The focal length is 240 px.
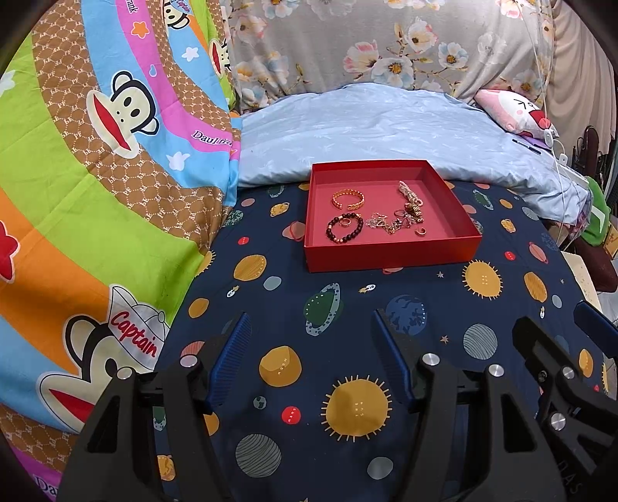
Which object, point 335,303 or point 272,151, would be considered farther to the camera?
point 272,151

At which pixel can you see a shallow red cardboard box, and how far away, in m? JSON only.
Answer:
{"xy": [390, 216], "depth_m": 0.385}

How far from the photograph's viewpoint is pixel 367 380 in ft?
0.69

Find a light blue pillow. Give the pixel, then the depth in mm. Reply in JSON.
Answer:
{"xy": [386, 128], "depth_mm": 611}

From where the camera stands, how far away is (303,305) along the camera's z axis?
286 mm

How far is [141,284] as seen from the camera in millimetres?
251

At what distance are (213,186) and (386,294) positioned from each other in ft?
1.20

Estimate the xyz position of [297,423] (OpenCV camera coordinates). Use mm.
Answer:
(-11, 168, 187)

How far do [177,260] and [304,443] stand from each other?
29.9 centimetres

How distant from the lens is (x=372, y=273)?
30.5cm

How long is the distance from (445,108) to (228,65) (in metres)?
0.98

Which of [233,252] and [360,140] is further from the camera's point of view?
[360,140]

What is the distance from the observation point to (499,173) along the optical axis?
415 millimetres

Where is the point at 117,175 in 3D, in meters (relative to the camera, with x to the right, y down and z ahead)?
(-0.328, -0.130, 0.292)

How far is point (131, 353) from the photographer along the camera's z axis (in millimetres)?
225

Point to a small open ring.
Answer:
(421, 231)

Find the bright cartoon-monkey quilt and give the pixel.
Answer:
(96,193)

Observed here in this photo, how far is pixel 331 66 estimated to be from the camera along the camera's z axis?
0.89 metres

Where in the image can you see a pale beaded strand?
(410, 195)

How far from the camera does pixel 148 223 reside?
31.6 centimetres

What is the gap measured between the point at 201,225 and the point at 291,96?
93.8cm

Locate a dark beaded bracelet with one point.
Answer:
(344, 228)
